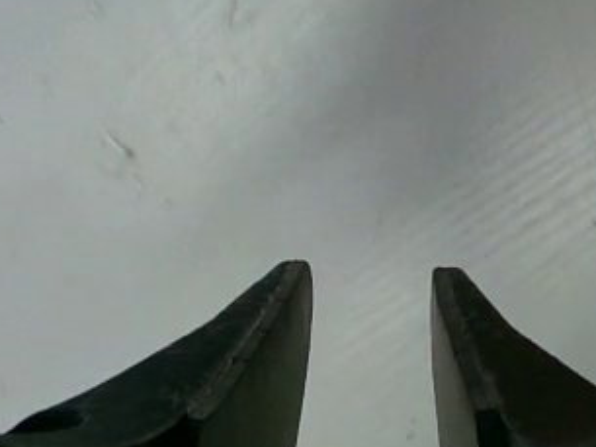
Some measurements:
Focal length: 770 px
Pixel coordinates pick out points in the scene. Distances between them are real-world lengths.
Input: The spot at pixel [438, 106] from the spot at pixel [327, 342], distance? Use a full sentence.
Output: From the spot at pixel [438, 106] to the spot at pixel [327, 342] it is 0.094 meters.
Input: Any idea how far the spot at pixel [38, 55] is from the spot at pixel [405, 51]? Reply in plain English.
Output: Straight-line distance, the spot at pixel [38, 55] to the spot at pixel [405, 51]: 0.118 meters.
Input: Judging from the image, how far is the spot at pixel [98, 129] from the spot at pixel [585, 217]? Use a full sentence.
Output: The straight-line distance between the spot at pixel [98, 129] and the spot at pixel [585, 217] is 0.165 meters.
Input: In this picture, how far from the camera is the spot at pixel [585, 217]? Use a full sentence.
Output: From where the picture was taken, the spot at pixel [585, 217] is about 0.249 meters away.
